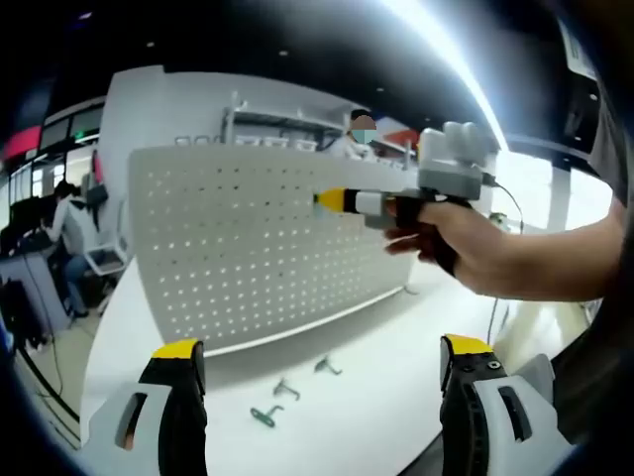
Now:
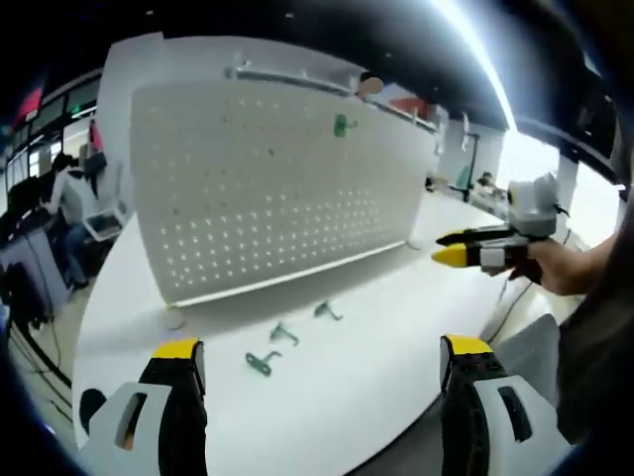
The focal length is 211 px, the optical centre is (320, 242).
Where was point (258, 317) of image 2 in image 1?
[260, 373]
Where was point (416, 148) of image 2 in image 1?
hidden
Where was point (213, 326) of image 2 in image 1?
[216, 380]
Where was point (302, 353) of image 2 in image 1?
[304, 407]
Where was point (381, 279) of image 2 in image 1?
[379, 329]
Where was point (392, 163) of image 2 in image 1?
hidden
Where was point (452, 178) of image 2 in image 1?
hidden
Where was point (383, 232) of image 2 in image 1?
[381, 282]
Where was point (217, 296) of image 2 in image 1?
[220, 351]
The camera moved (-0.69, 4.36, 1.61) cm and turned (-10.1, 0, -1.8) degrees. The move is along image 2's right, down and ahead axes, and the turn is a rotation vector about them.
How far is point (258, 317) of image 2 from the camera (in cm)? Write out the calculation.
Same point in image 1: (260, 373)
Lens distortion: too large to triangulate
Depth by eye ~ 33.4 cm
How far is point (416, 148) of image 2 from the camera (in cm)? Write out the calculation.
Same point in image 1: hidden, so can't triangulate
Depth by eye ~ 49.6 cm
